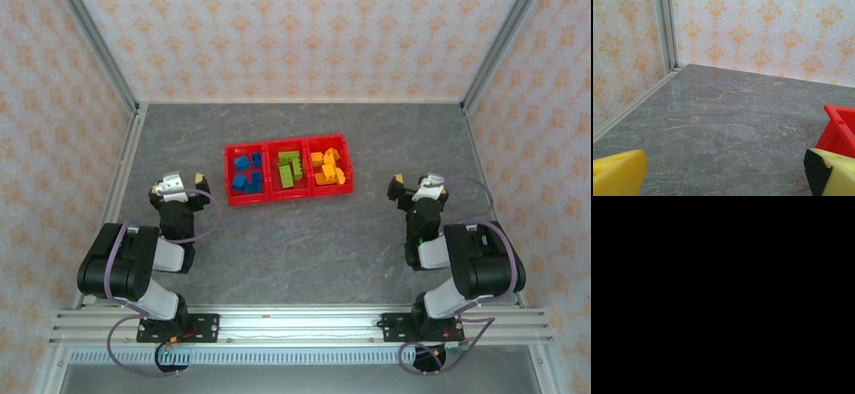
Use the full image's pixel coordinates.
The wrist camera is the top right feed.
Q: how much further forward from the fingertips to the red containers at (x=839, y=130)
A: About 74 millimetres
